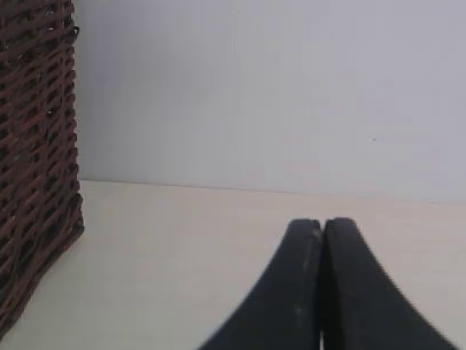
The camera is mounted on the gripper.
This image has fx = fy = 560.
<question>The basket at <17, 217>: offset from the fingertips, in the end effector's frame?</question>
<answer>22.7 cm to the left / 16.0 cm down / 27.8 cm forward</answer>
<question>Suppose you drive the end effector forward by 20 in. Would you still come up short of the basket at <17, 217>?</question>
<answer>Nope</answer>
